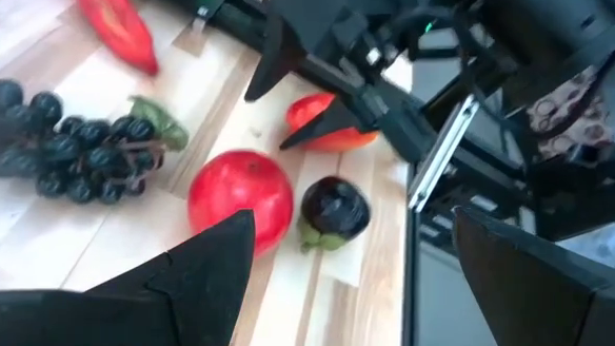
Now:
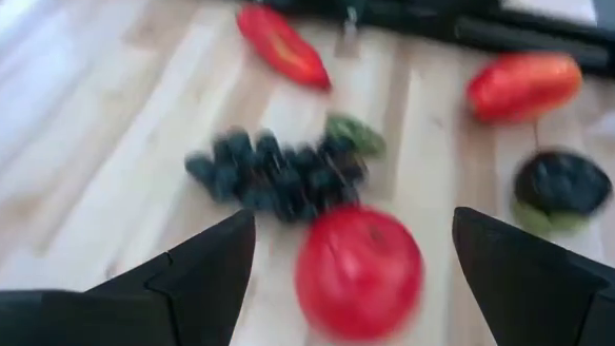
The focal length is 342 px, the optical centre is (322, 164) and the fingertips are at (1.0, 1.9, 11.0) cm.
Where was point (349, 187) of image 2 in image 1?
[135, 174]
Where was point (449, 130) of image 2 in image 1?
[264, 142]
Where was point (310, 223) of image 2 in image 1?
[76, 201]
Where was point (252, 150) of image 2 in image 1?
[22, 106]
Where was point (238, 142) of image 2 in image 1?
[2, 94]
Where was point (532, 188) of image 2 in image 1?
[311, 206]
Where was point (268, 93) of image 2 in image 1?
[81, 57]
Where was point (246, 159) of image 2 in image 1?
[11, 114]
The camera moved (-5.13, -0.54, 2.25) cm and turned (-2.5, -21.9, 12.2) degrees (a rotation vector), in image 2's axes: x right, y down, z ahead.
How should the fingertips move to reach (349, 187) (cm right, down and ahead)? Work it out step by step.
Match in image 1: (135, 174)
Lens distortion: small
With the camera's turn undone = (135, 174) rotated by (2.5, 21.9, -12.2) degrees = (285, 180)
Disparity in x = 285 - 349 = -64 px
Pixels from centre = 285 - 322 = -37 px
Depth = (focal length * move right - pixels from centre * move ahead) / disparity = (342 * (-5.13) - (-37) * 2.25) / (-64) = (-1754.46 - (-83.25)) / (-64) = -1671.21 / (-64) = 26.1 cm
Right of the camera = (x - centre x) * depth / focal length = (349 - 322) * 26.1 / 342 = 2.1 cm
Down from the camera = (y - centre y) * depth / focal length = (187 - 164) * 26.1 / 342 = 1.8 cm
From the fingertips = (right, down, depth) - fingertips = (2.1, 1.8, 26.1) - (1.0, 1.9, 11.0) = (1.1, -0.1, 15.1) cm
Would the fingertips close on that exact spot? no
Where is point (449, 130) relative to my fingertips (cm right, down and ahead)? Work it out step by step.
Match in image 1: (264, 142)
Lens distortion: small
With the camera's turn undone = (264, 142) rotated by (2.5, 21.9, -12.2) degrees = (390, 125)
Disparity in x = 390 - 449 = -59 px
Pixels from centre = 390 - 322 = 68 px
Depth = (focal length * move right - pixels from centre * move ahead) / disparity = (342 * (-5.13) - 68 * 2.25) / (-59) = (-1754.46 - 153) / (-59) = -1907.46 / (-59) = 32.3 cm
Right of the camera = (x - centre x) * depth / focal length = (449 - 322) * 32.3 / 342 = 12.0 cm
Down from the camera = (y - centre y) * depth / focal length = (130 - 164) * 32.3 / 342 = -3.2 cm
From the fingertips = (right, down, depth) - fingertips = (12.0, -3.2, 32.3) - (1.0, 1.9, 11.0) = (11.0, -5.1, 21.3) cm
Would the fingertips close on that exact spot? no
